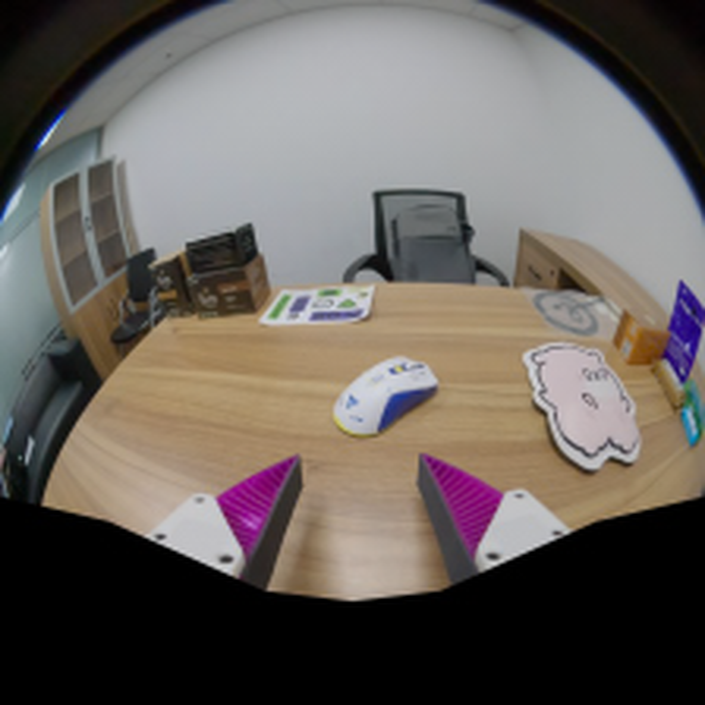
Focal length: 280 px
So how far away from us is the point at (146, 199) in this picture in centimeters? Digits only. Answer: 148.7
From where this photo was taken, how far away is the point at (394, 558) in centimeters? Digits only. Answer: 16.6
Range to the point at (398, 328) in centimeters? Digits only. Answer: 42.2
